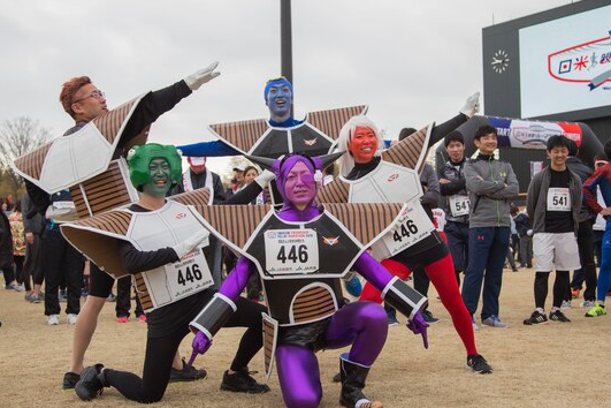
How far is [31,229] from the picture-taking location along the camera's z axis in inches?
384

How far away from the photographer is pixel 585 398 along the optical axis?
3897 mm

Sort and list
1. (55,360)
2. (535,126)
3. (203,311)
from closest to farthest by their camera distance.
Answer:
1. (203,311)
2. (55,360)
3. (535,126)

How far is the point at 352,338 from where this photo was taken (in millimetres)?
3938

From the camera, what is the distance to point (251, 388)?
4321 mm

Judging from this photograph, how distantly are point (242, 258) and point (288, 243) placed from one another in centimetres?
27

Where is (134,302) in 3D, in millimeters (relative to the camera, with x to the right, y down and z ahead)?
(-2626, 1507, 10770)

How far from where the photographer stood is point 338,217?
402 cm

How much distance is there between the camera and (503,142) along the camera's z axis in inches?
807

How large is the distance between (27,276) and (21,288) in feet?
6.97

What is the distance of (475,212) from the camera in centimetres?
715

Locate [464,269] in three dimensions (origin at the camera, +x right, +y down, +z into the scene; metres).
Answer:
(1.80, 0.74, 8.08)

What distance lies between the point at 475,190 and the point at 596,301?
8.20 feet

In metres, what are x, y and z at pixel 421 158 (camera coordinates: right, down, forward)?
(0.79, -0.31, 4.87)

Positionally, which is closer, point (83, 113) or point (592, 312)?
point (83, 113)

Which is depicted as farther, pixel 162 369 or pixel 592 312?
pixel 592 312

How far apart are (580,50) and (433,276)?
26.6 m

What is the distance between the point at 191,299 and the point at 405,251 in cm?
154

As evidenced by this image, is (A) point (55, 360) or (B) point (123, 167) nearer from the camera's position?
(B) point (123, 167)

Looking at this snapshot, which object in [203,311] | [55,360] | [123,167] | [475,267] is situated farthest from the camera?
[475,267]

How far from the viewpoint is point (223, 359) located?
18.3ft

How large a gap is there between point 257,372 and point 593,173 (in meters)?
6.03

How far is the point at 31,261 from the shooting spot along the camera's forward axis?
11387 mm
